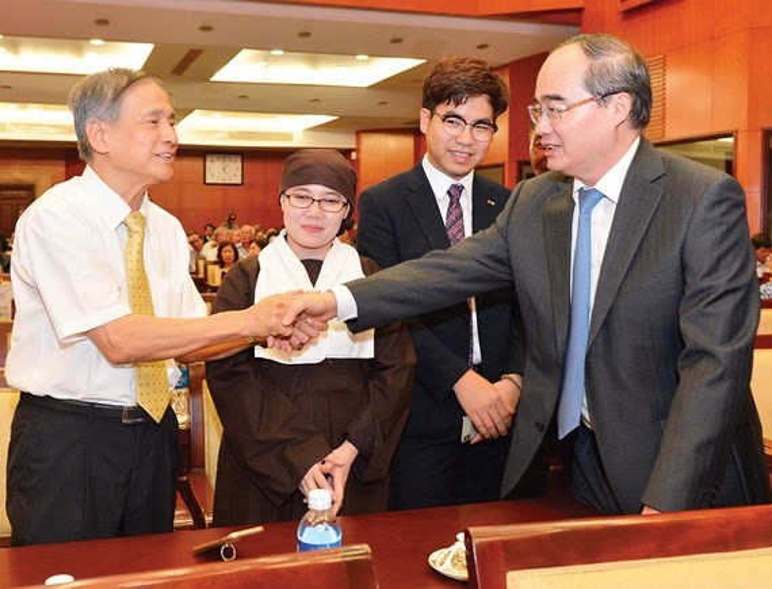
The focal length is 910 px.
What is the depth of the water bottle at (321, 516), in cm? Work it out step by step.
Endpoints: (319, 488), (319, 550)
Actual size ≈ 11.0 cm
Apparent size = 550 − 488 = 62 px
Depth = focal length × actual size ÷ apparent size = 910 × 11.0 ÷ 62 = 161.5 cm
